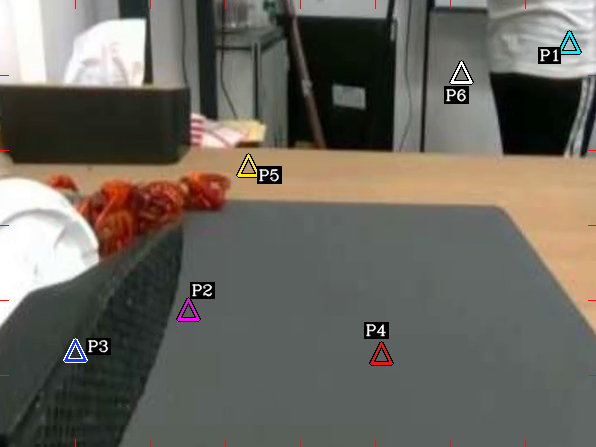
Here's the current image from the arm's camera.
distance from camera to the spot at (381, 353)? 35.1 cm
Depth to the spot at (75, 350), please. 7.8 cm
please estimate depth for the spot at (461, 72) 279.2 cm
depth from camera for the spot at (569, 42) 151.5 cm
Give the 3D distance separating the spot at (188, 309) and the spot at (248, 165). 38.2 cm
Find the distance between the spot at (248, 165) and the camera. 77.3 cm
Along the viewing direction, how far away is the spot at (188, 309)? 40.7 cm
